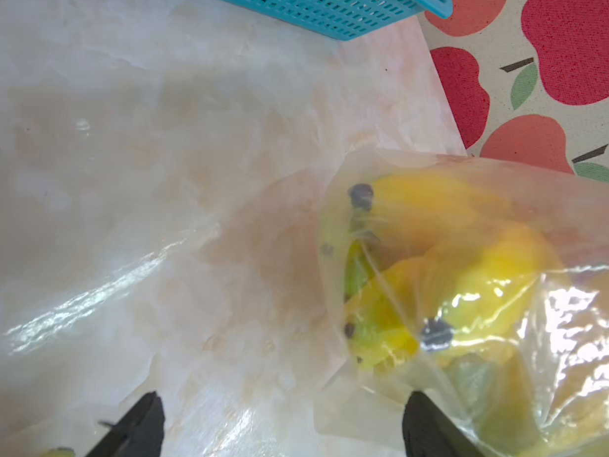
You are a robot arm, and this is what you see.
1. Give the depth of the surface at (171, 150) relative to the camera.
21.1 centimetres
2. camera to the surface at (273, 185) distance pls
26.7 centimetres
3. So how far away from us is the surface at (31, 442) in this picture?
14.0 centimetres
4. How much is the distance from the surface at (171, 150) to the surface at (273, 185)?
8.4 centimetres
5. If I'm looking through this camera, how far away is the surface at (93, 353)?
16.2 centimetres
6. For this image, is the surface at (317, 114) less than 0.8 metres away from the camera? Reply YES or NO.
YES
